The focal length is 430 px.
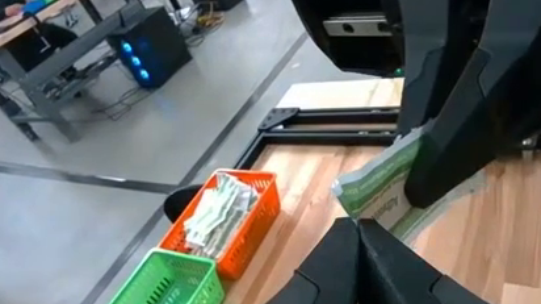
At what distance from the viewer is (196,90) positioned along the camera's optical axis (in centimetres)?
324.2

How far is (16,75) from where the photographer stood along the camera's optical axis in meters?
3.034

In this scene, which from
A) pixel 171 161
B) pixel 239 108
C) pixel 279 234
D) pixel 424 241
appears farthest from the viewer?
pixel 239 108

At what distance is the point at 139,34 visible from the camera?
3385 mm

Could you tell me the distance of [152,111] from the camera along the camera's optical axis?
323.5 cm

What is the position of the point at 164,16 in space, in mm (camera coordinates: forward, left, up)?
(3521, 817, 1062)

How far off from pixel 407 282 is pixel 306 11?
0.157m

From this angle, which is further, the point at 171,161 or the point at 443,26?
the point at 171,161

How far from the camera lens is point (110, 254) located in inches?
83.76

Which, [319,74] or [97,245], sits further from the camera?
[319,74]

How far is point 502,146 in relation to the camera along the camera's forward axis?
12.9 centimetres

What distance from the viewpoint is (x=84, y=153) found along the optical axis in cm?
314.1

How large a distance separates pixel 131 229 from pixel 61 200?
78.8 centimetres

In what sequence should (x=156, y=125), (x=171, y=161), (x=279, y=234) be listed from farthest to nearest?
(x=156, y=125) → (x=171, y=161) → (x=279, y=234)

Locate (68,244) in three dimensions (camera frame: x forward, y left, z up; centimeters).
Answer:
(234.7, 104.8, -48.5)

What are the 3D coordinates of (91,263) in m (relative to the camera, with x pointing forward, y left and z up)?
(2.137, 0.855, -0.540)

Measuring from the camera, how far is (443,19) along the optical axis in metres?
0.137

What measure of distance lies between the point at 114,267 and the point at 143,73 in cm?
184.5

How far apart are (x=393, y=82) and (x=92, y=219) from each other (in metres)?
2.133

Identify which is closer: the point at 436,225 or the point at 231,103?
the point at 436,225

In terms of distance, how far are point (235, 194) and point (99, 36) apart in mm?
3177

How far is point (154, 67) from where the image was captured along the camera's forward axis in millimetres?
3498

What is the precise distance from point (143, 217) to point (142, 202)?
0.459 feet
